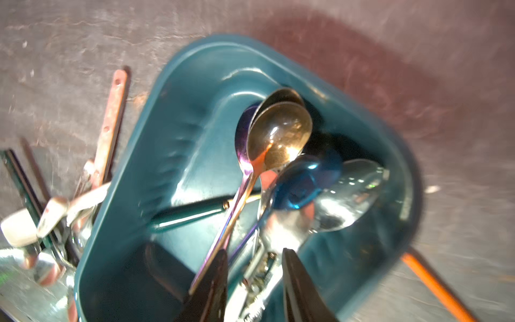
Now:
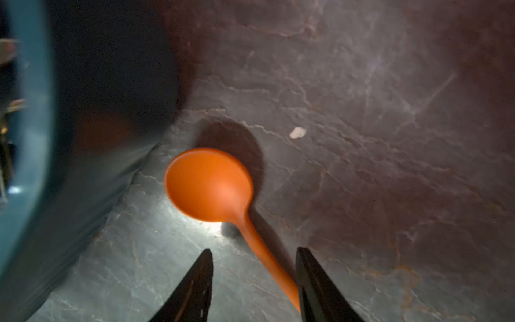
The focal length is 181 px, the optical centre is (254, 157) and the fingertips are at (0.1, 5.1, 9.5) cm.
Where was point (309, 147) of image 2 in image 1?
[441, 197]
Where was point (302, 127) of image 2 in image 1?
[434, 186]
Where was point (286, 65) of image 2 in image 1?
[419, 152]
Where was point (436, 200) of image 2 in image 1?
out of view
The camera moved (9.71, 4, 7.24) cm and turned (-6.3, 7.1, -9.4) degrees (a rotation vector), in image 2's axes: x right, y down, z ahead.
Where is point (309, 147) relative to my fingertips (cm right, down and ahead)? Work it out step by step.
Same point in image 1: (441, 197)
Lens distortion: small
With the camera's turn undone = (441, 197) rotated by (6.3, -7.1, 9.4) degrees = (390, 198)
Disparity in x = 390 - 309 = 81 px
Pixels from centre = 390 - 254 = 136 px
Depth = (focal length × move right - pixels from centre × move ahead) / disparity = (181 × 9.71 - 136 × 7.24) / 81 = (1757.51 - 984.64) / 81 = 772.87 / 81 = 9.5 cm
Right of the camera = (x - centre x) × depth / focal length = (309 - 254) × 9.5 / 181 = 2.9 cm
Down from the camera = (y - centre y) × depth / focal length = (147 - 157) × 9.5 / 181 = -0.5 cm
From the fingertips = (right, down, depth) - fingertips = (2.9, -0.5, 9.5) - (0.1, 5.1, 9.5) = (2.8, -5.6, 0.0) cm
Between the fingers? no
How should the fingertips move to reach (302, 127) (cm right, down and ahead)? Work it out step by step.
Same point in image 1: (434, 186)
Lens distortion: small
With the camera's turn undone = (434, 186) rotated by (6.3, -7.1, 9.4) degrees = (387, 188)
Disparity in x = 387 - 302 = 85 px
Pixels from centre = 387 - 254 = 133 px
Depth = (focal length × move right - pixels from centre × move ahead) / disparity = (181 × 9.71 - 133 × 7.24) / 85 = (1757.51 - 962.92) / 85 = 794.59 / 85 = 9.3 cm
Right of the camera ≈ 2.5 cm
Down from the camera ≈ -1.4 cm
From the fingertips = (right, down, depth) - fingertips = (2.5, -1.4, 9.3) - (0.1, 5.1, 9.5) = (2.4, -6.5, -0.2) cm
Between the fingers? no
